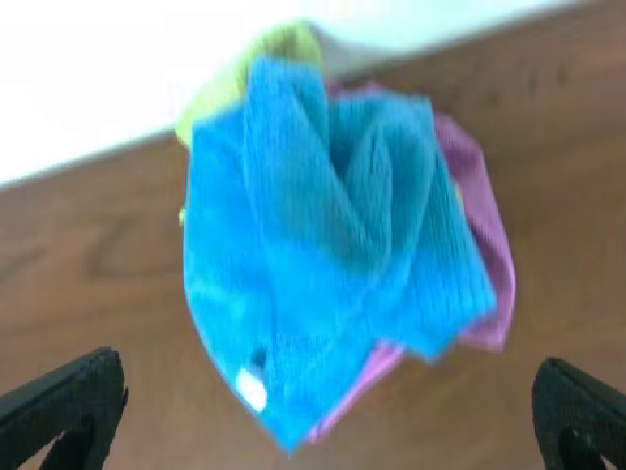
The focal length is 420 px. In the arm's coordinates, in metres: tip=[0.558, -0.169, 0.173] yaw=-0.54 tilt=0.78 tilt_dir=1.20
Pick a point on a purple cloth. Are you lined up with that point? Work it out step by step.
Purple cloth: pixel (484, 334)
Spot straight below the gripper: (369, 385)
Error right in the picture ~ 0.068 m
Error up in the picture ~ 0.028 m
Picture right, in the arm's axes = (cos(yaw), sin(yaw)) = (cos(-0.54), sin(-0.54)) = (0.858, -0.514)
Picture up, in the arm's axes = (-sin(yaw), cos(yaw)) = (0.514, 0.858)
Move = error right * picture right + error up * picture up = 0.068 * (0.858, -0.514) + 0.028 * (0.514, 0.858) = (0.073, -0.011) m
Target = tip + move = (0.558, -0.169) + (0.073, -0.011) = (0.631, -0.180) m
Length of the move = sqrt(0.073**2 + (-0.011)**2) = 0.074 m
Lined up (within 0.02 m)? 0.074 >= 0.02, so no
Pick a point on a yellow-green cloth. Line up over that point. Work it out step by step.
Yellow-green cloth: pixel (287, 43)
Spot straight below the gripper: (369, 385)
Error right in the picture ~ -0.048 m
Error up in the picture ~ 0.216 m
Picture right, in the arm's axes = (cos(yaw), sin(yaw)) = (cos(-0.54), sin(-0.54)) = (0.858, -0.514)
Picture up, in the arm's axes = (-sin(yaw), cos(yaw)) = (0.514, 0.858)
Move = error right * picture right + error up * picture up = -0.048 * (0.858, -0.514) + 0.216 * (0.514, 0.858) = (0.070, 0.210) m
Target = tip + move = (0.558, -0.169) + (0.070, 0.210) = (0.628, 0.041) m
Length of the move = sqrt(0.070**2 + 0.210**2) = 0.221 m
Lined up before moving (within 0.02 m)? 0.221 >= 0.02, so no
